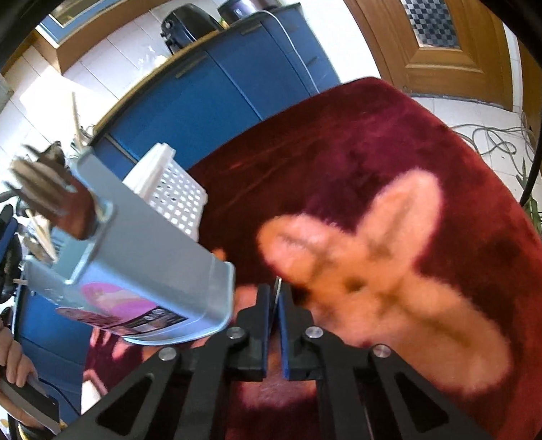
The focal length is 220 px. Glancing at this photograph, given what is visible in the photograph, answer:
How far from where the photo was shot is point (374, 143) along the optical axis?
6.39 inches

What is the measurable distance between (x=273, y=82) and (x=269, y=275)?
98.2 centimetres

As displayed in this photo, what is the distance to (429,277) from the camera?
0.280 feet

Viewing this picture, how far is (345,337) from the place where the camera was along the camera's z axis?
0.092 metres

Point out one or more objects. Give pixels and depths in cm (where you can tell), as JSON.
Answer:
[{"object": "thin metal utensil", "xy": [277, 285]}, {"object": "holder", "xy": [145, 272], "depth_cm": 10.4}, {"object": "red cloth", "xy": [379, 136], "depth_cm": 16.4}]

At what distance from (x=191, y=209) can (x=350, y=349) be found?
20.9 centimetres

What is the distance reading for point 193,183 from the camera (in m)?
0.253

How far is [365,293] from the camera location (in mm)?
101

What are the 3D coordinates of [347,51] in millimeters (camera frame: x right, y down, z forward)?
(461, -1035, 990)

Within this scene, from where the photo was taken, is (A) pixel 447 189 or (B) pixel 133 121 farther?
(B) pixel 133 121

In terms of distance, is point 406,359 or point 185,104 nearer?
point 406,359

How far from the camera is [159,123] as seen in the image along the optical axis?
1.926ft

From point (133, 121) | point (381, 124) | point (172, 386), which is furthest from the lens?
point (133, 121)

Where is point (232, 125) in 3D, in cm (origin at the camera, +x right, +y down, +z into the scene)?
(-14.4, -36.3, 77.7)

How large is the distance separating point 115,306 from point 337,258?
5.64 inches

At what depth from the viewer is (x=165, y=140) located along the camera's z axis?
616 millimetres

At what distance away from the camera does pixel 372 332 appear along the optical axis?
8.6cm

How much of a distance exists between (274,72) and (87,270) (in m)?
1.051
